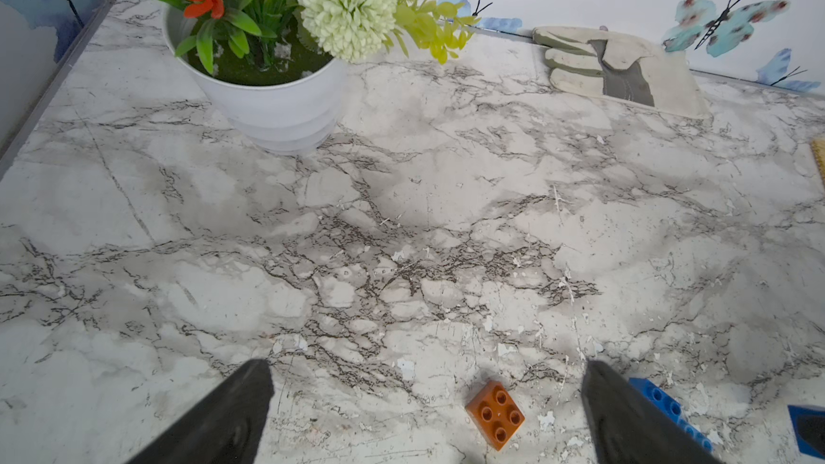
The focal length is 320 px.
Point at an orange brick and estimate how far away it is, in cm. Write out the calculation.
Pixel: (496, 414)
Opposite edges: (478, 427), (514, 402)
Apparent size = √((514 − 478)² + (427 − 402)²) = 44 px
True size ≈ 3.3 cm
Distance = focal length × true size ÷ apparent size = 320 × 3.3 ÷ 44 = 24.0 cm
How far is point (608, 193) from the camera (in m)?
0.370
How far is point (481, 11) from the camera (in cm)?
45.5
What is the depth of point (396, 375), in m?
0.261
